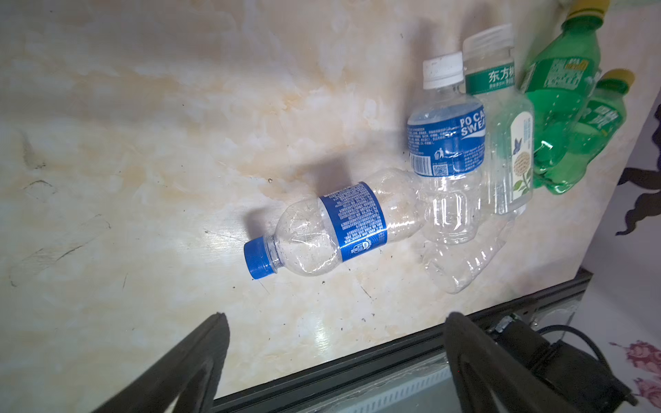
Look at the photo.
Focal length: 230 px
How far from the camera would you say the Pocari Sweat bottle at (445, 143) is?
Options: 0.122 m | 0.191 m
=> 0.191 m
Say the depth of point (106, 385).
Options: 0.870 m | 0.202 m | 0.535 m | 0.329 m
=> 0.202 m
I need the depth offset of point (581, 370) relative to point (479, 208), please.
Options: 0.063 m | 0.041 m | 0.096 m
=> 0.096 m
